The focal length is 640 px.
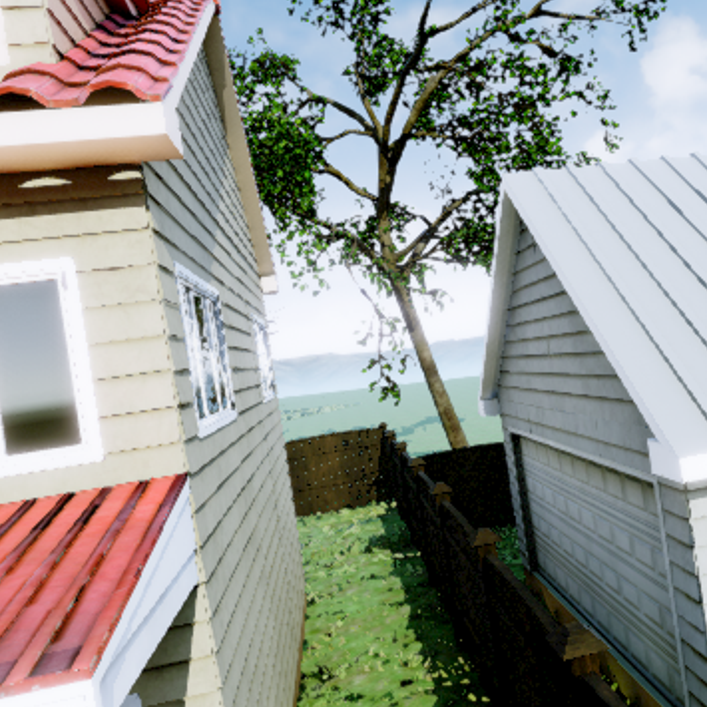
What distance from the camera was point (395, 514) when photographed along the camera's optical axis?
18.3 m

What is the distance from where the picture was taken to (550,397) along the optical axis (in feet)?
27.6

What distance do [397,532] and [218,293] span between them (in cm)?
1088

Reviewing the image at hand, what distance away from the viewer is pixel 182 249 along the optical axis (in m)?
5.59

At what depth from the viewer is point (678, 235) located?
6.91m

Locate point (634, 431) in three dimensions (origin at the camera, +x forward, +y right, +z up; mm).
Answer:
(5997, 2820, -774)

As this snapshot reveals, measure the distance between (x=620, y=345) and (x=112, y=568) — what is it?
447 centimetres

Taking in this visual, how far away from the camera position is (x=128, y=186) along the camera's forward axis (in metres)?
4.69

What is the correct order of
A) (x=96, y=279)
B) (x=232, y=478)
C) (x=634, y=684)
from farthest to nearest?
1. (x=634, y=684)
2. (x=232, y=478)
3. (x=96, y=279)

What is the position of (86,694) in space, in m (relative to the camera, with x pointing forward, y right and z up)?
(2.64, -0.99, -1.31)

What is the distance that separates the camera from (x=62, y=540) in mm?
3864

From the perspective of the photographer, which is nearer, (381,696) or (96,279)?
(96,279)

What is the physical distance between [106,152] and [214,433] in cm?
247

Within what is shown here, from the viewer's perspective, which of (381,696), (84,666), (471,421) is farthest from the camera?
(471,421)

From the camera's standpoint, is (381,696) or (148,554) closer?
(148,554)

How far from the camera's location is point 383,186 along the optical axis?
20.4 m

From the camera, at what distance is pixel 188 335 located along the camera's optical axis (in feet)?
18.5

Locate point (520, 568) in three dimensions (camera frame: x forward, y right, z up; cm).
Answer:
(1214, 334, -422)

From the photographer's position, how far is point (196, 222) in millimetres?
6549

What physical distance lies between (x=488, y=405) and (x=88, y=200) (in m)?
8.01

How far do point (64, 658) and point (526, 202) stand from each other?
6.68 m

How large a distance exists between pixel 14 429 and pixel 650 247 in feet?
20.4

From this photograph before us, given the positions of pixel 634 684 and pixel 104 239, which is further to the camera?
pixel 634 684
